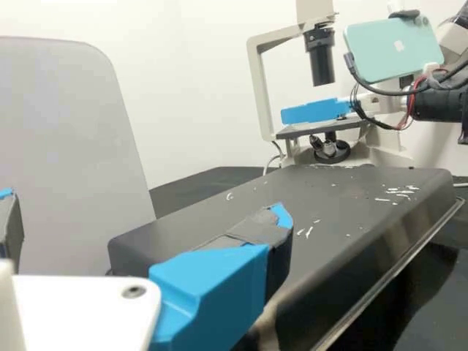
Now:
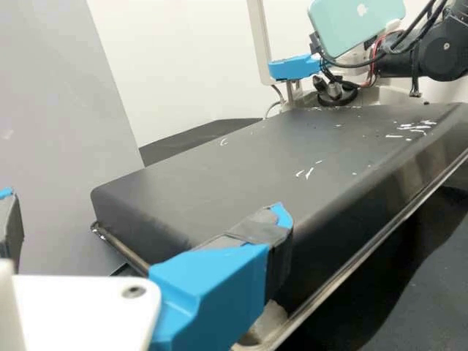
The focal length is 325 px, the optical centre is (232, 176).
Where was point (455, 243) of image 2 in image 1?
[442, 299]
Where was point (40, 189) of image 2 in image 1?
[63, 239]
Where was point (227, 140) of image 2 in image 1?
[232, 195]
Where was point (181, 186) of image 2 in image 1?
[193, 239]
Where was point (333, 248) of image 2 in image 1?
[330, 304]
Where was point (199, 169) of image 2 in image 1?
[209, 223]
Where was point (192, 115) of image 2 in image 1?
[195, 162]
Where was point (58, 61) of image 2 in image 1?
[88, 126]
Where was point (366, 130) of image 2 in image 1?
[358, 192]
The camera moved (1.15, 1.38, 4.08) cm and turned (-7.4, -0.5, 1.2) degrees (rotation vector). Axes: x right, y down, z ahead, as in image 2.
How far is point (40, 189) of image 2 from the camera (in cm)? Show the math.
Same point in image 1: (63, 239)
Lens distortion: small
With the camera's turn undone = (63, 239) rotated by (7.4, 0.5, -1.2) degrees = (70, 199)
Disparity in x = 70 - 40 = 30 px
Pixels from centre = 70 - 232 = -162 px
Depth = (focal length * move right - pixels from centre * move ahead) / disparity = (325 * 1.15 - (-162) * 4.08) / 30 = (373.75 - (-660.96)) / 30 = 1034.71 / 30 = 34.5 cm
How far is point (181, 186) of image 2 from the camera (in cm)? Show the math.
Same point in image 1: (193, 239)
Lens distortion: small
With the camera's turn undone = (193, 239) rotated by (7.4, 0.5, -1.2) degrees = (197, 197)
Disparity in x = 197 - 181 = 16 px
Pixels from centre = 197 - 232 = -35 px
Depth = (focal length * move right - pixels from centre * move ahead) / disparity = (325 * 1.15 - (-35) * 4.08) / 16 = (373.75 - (-142.8)) / 16 = 516.55 / 16 = 32.3 cm
